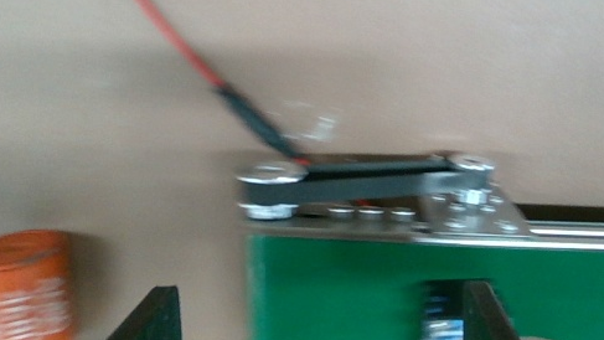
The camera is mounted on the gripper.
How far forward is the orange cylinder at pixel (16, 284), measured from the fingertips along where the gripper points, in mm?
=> 94 mm
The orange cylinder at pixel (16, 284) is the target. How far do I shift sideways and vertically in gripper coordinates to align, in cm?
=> 17.6 cm left, 4.0 cm down
